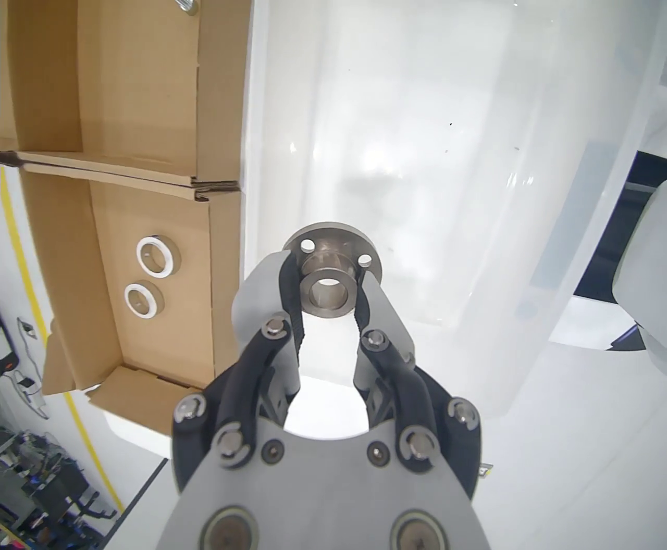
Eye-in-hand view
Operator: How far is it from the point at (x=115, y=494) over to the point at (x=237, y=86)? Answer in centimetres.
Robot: 389.5 cm
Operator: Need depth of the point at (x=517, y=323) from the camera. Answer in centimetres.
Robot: 24.1 cm
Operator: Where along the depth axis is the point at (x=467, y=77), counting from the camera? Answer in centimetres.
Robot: 17.9 cm
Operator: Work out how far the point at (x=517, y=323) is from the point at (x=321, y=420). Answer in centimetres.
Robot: 27.0 cm
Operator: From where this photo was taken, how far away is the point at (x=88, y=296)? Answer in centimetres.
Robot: 31.8 cm
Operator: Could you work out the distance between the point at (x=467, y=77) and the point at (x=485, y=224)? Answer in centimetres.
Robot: 11.5 cm
